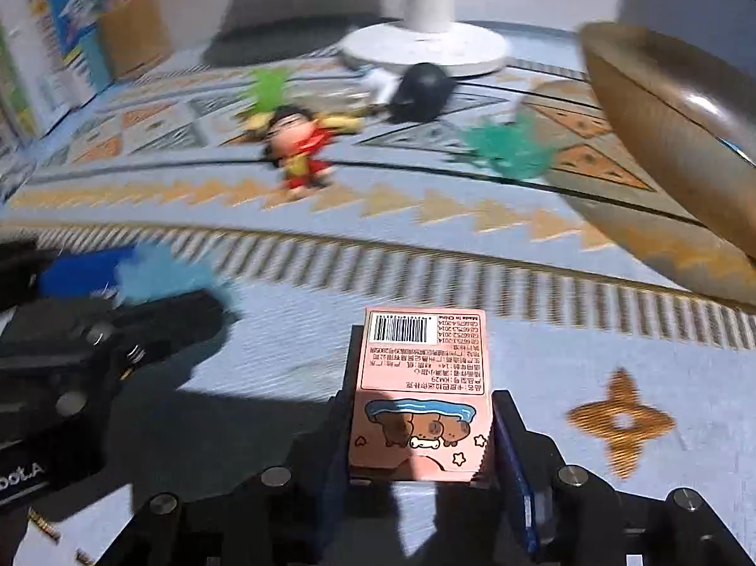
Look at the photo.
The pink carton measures 0.038m across.
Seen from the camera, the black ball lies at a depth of 0.213m.
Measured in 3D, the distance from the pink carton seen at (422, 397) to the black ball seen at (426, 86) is 0.191m.
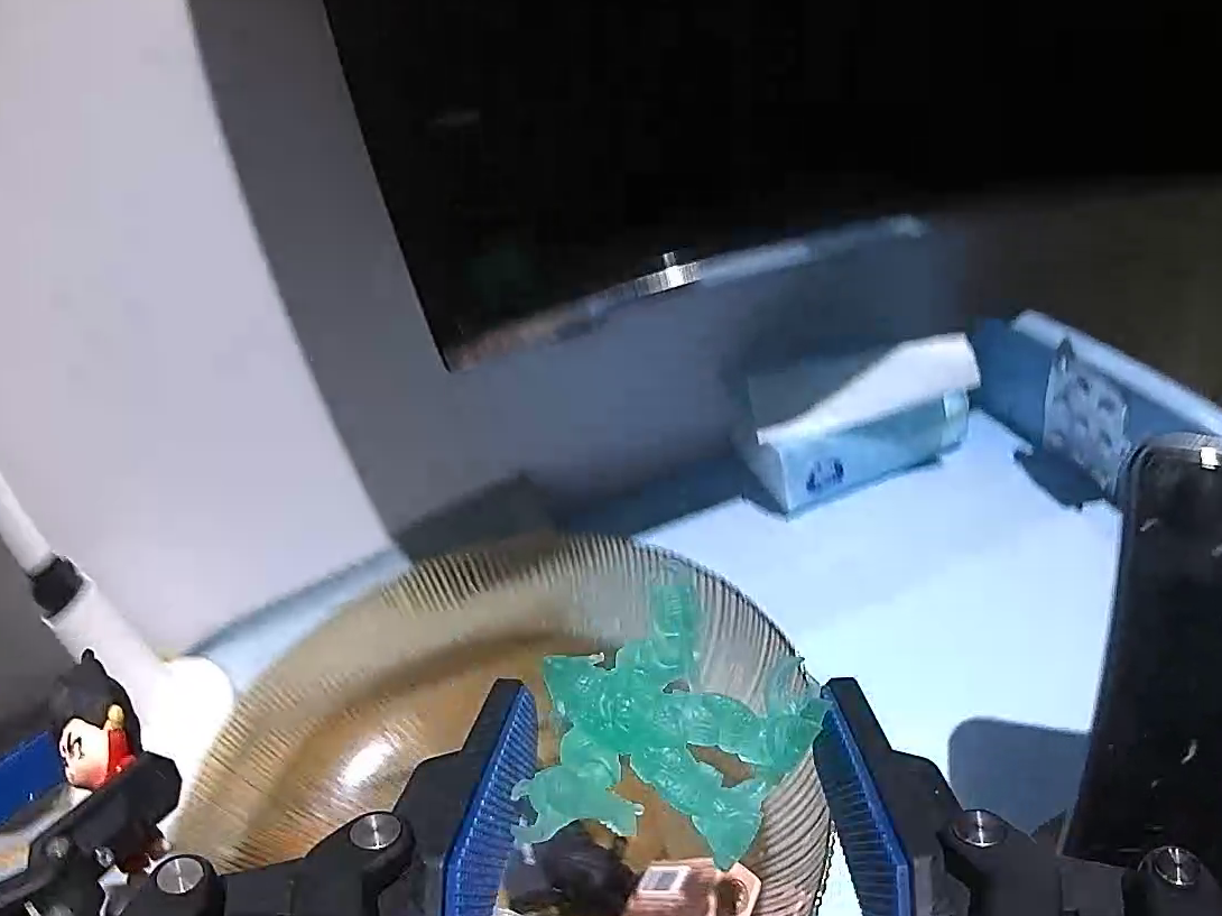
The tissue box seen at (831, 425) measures 0.076m across.
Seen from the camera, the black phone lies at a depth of 0.130m.
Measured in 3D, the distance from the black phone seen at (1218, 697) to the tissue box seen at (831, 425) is 0.273m.
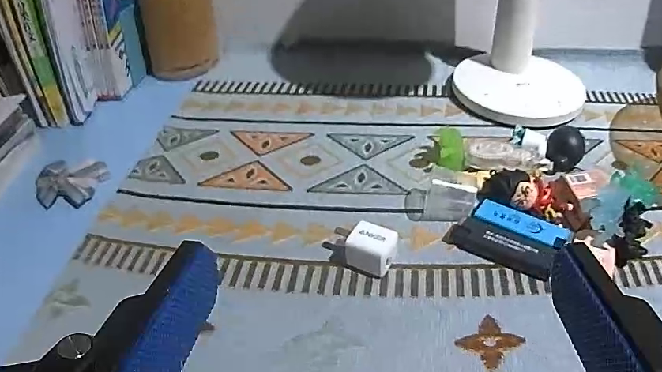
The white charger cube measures 0.034m across.
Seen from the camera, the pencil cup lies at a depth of 0.550m.
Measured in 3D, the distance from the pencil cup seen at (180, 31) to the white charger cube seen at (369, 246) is 0.382m.
